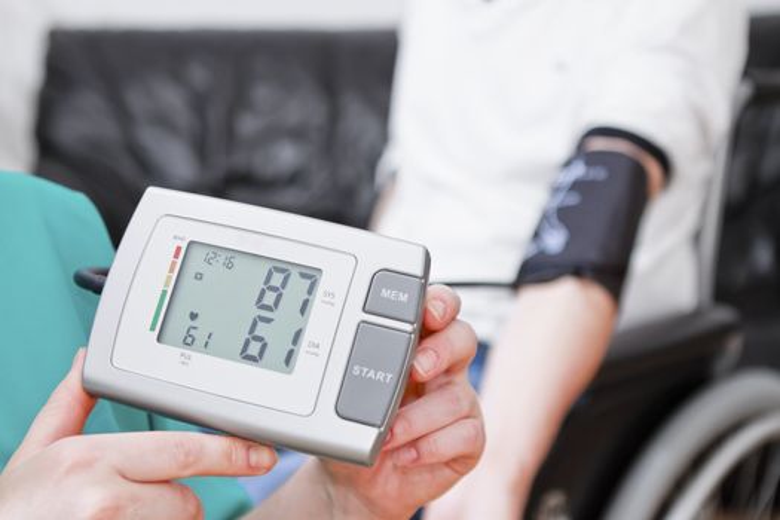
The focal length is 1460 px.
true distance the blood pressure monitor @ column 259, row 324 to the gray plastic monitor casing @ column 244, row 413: 4.3 centimeters
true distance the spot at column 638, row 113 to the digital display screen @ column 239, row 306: 39.1 centimeters
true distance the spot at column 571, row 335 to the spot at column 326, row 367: 31.5 centimeters
